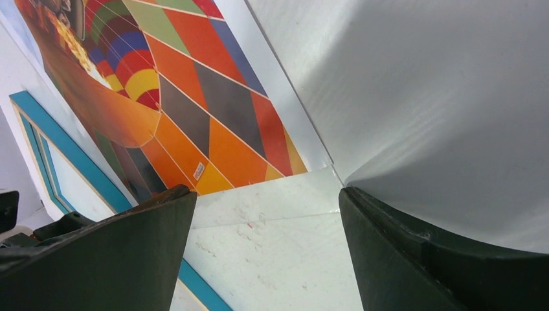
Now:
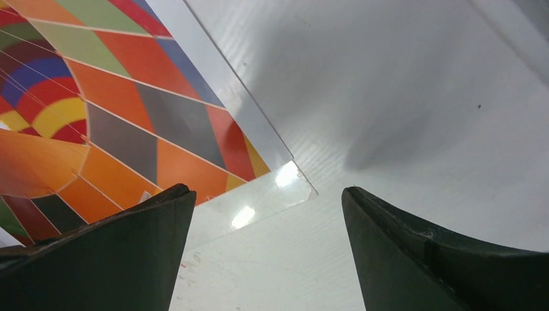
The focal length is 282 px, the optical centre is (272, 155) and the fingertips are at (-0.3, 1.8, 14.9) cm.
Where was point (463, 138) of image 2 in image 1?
out of view
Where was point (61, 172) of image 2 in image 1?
[143, 131]
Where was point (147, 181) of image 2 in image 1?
[202, 154]
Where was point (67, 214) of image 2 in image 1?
[147, 166]
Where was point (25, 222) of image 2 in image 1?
[123, 165]
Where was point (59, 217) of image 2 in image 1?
[142, 167]
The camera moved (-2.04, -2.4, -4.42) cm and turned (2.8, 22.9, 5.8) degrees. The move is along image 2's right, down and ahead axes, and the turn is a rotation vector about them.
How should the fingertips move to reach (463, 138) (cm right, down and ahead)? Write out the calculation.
In image 1: out of view, so can't triangulate
Estimated depth ≈ 14.1 cm
Right of the camera ≈ 9.7 cm
Down from the camera ≈ -0.8 cm
Offset = (right, down, depth) − fingertips = (9.7, -0.8, 14.1) − (-0.3, 1.8, 14.9) = (10.0, -2.6, -0.8) cm
Would the fingertips close on that exact spot? no
